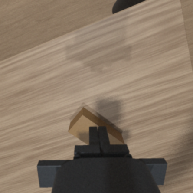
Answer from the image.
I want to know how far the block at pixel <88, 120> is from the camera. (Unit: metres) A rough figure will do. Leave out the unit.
0.25
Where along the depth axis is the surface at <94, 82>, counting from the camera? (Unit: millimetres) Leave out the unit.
257
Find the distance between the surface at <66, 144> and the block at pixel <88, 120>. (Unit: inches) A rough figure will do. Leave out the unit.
4
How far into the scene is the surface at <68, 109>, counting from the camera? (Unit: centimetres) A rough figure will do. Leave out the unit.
27
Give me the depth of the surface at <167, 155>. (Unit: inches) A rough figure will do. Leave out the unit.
13
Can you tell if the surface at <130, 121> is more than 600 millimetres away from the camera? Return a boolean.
False
